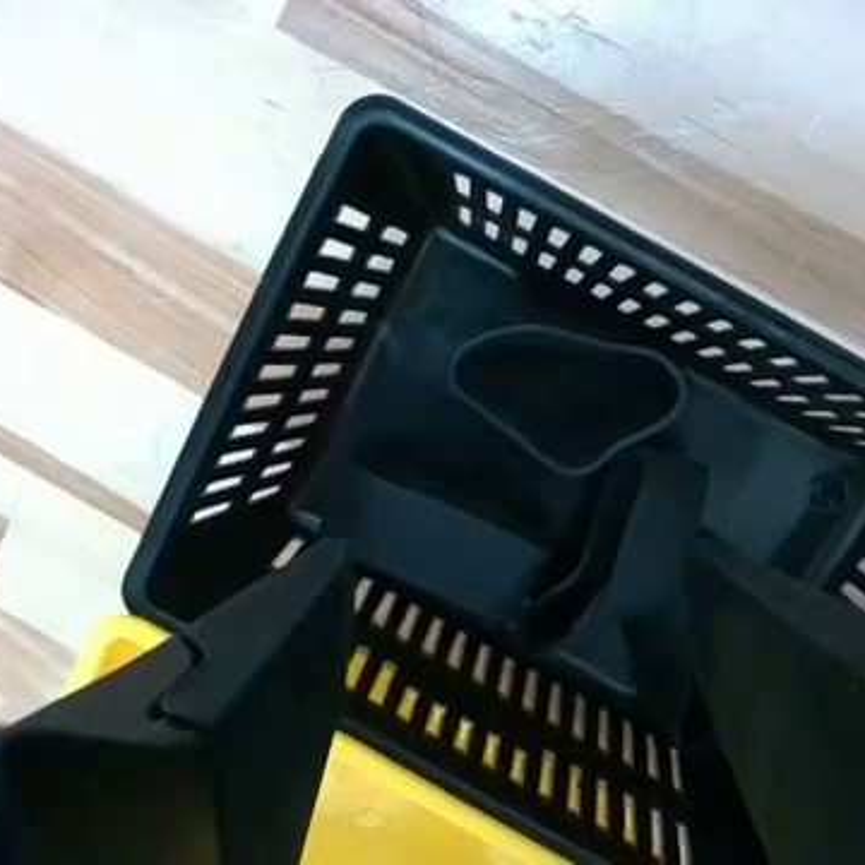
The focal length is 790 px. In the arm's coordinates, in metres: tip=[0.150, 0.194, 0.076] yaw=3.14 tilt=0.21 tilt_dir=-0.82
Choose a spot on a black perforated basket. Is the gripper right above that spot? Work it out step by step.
Black perforated basket: at (397, 171)
Going straight down, the gripper lands at: (537, 447)
Error right in the image: about -0.027 m
Error up in the image: about 0.060 m
Image right, in the arm's axes = (cos(yaw), sin(yaw)) = (cos(3.14), sin(3.14)) = (-1.000, 0.002)
Image up, in the arm's axes = (-sin(yaw), cos(yaw)) = (-0.002, -1.000)
Move = error right * image right + error up * image up = -0.027 * (-1.000, 0.002) + 0.060 * (-0.002, -1.000) = (0.027, -0.060) m
Target = tip + move = (0.150, 0.194) + (0.027, -0.060) = (0.177, 0.134) m
Length of the move = sqrt(0.027^2 + (-0.060)^2) = 0.066 m
Lined up (within 0.02 m)? 0.066 >= 0.02, so no
